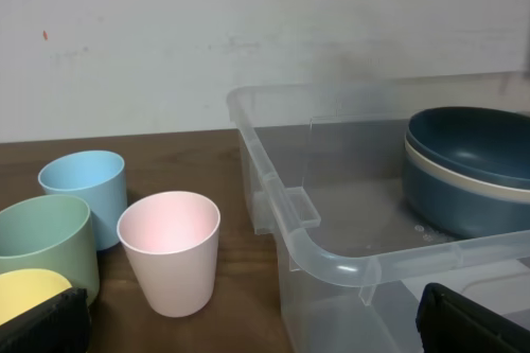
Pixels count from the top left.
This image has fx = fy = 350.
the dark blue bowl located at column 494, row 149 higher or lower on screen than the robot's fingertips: Higher.
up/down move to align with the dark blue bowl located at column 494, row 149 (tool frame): Down by 6.5 centimeters.
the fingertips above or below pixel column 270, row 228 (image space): Below.
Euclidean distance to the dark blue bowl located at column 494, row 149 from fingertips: 41.2 centimeters.
